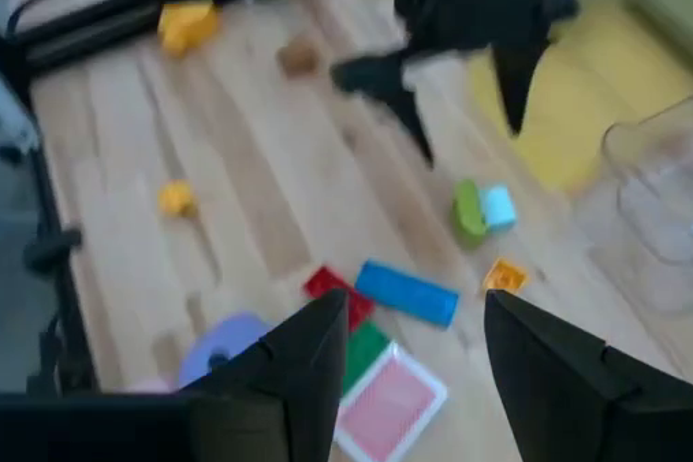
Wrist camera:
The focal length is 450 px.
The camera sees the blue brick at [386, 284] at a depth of 42.4 cm.
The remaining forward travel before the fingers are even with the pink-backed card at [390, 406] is 20.2 cm.
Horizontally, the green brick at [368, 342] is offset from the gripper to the left.
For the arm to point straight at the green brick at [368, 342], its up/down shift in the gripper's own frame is 17.9 cm down.
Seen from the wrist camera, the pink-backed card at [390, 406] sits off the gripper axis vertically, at 21.6 cm down.
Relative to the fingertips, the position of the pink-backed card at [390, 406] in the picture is lower.
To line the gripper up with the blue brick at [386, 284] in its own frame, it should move 0.2 cm left and 14.3 cm down.
